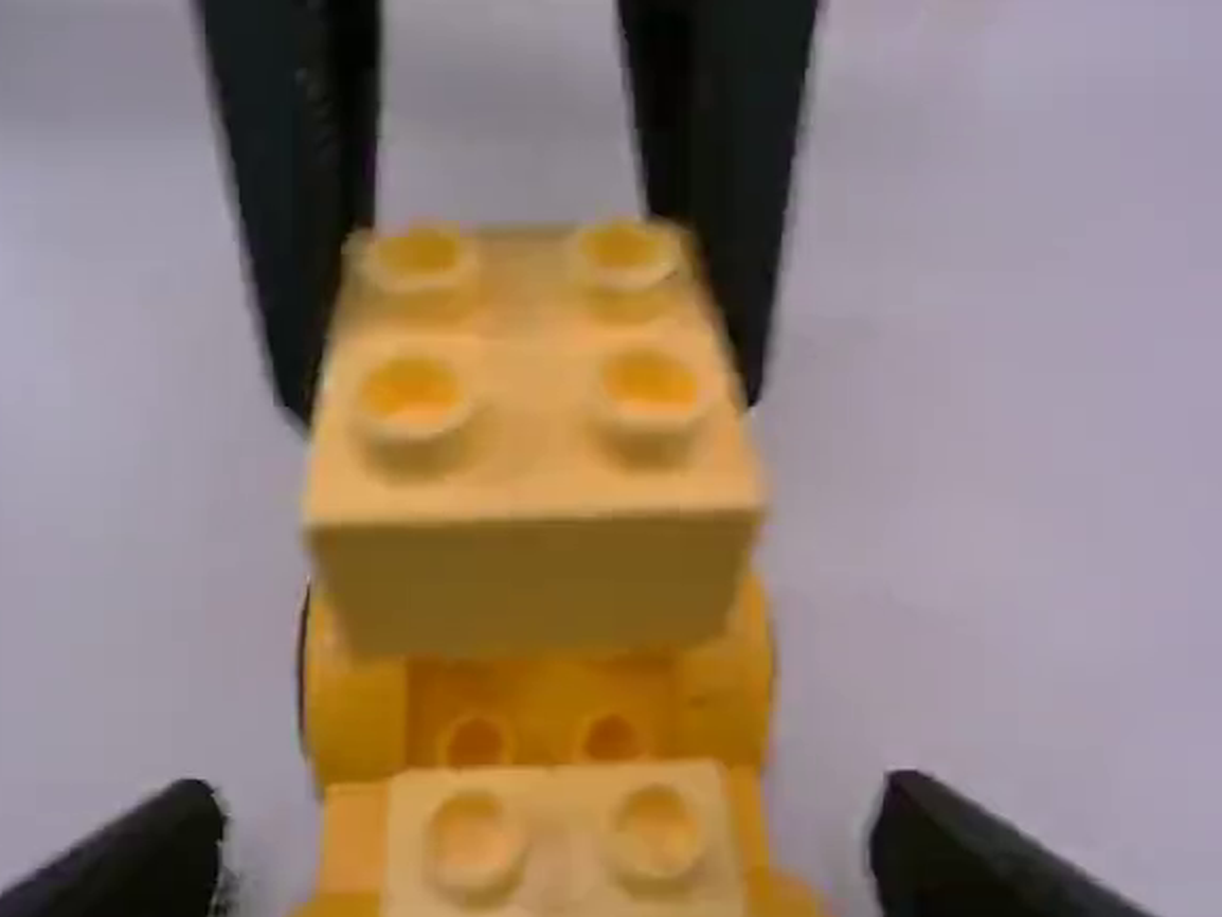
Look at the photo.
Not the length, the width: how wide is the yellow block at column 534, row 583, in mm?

I'd put it at 33 millimetres.

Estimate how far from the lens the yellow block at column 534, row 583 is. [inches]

Approximately 2.4 inches.

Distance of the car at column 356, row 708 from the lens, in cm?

Looks like 8.5 centimetres.

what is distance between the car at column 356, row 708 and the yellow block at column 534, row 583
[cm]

About 3.3 centimetres.

